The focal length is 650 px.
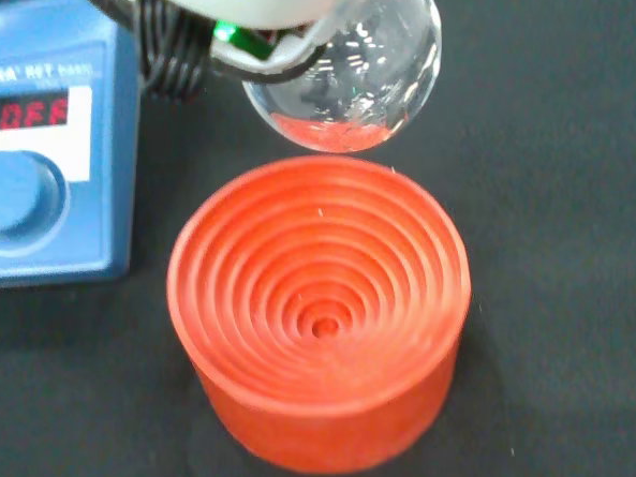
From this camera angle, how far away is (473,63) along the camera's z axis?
329mm

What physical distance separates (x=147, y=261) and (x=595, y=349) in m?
0.198

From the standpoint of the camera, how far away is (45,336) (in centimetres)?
28.9

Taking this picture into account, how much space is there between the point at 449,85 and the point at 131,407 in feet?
0.693

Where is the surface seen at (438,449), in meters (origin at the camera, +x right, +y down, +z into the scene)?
(0.047, 0.084, 0.259)

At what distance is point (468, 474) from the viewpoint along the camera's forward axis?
25.5 centimetres

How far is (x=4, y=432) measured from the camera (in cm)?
27.3

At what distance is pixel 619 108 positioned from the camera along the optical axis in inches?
12.36

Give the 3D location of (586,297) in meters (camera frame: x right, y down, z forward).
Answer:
(0.114, 0.025, 0.280)

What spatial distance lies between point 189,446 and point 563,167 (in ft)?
0.677

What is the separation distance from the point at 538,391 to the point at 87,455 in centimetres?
18.4

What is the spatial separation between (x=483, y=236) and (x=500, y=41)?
0.108m

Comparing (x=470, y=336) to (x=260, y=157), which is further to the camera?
(x=260, y=157)

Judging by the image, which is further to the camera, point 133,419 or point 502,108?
point 502,108

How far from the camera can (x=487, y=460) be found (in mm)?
256

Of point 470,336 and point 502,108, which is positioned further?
point 502,108

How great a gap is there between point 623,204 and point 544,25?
104 mm

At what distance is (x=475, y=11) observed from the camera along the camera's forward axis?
34.1 centimetres

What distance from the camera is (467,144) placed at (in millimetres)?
312

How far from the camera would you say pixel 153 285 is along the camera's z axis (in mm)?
296

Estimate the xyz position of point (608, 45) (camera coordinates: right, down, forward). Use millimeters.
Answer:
(144, -96, 328)
